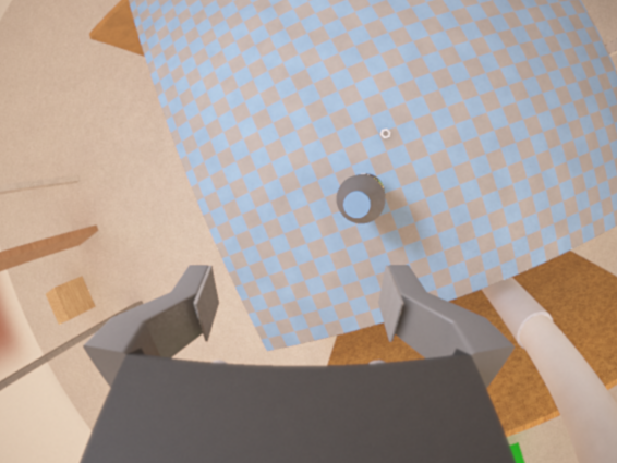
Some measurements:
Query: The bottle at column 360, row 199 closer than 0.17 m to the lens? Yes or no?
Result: no
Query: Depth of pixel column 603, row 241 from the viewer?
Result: approximately 1.10 m
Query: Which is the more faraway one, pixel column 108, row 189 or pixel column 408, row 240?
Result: pixel column 108, row 189
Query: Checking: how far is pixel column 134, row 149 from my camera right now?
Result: approximately 1.66 m
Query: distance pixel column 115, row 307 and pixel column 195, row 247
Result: approximately 1.05 m
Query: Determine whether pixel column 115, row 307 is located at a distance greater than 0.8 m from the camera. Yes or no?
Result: yes
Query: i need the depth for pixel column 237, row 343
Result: approximately 1.75 m
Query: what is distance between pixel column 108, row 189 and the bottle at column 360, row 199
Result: approximately 2.05 m
